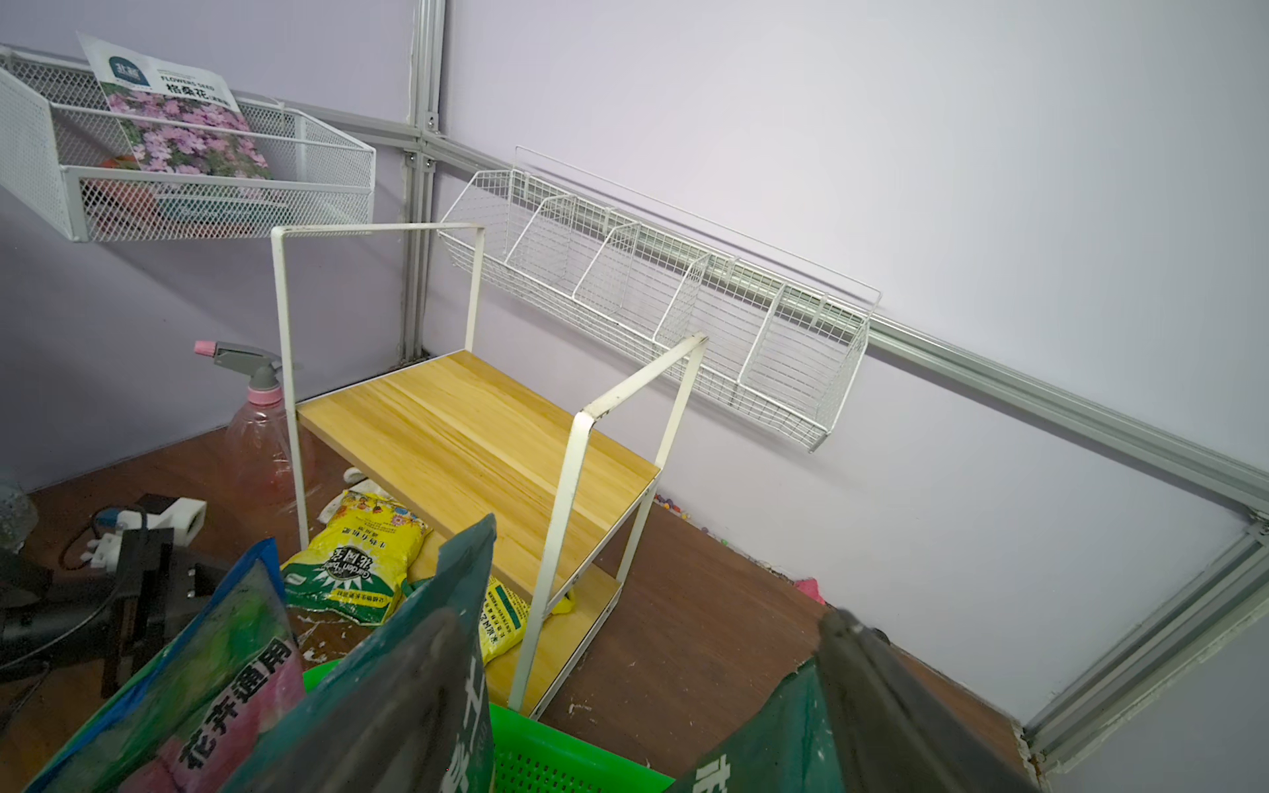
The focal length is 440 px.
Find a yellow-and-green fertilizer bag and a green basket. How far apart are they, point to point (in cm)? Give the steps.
Yellow-and-green fertilizer bag: at (346, 573), depth ≈ 45.6 cm
Green basket: at (544, 758), depth ≈ 32.9 cm
Gap across the image ≈ 24.3 cm
Depth gap = 45.6 − 32.9 = 12.7 cm
Straight-line distance = √(gap across the image² + depth gap²) = √(24.3² + 12.7²) = 27.4 cm
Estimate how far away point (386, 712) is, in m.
0.069
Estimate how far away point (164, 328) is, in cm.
54.9
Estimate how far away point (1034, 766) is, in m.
0.566
